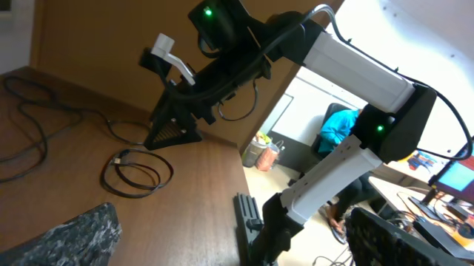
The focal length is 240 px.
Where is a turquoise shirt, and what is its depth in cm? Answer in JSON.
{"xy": [338, 125], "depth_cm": 245.9}
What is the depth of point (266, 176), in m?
2.80
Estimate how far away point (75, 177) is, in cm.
52.4
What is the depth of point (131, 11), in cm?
77.1
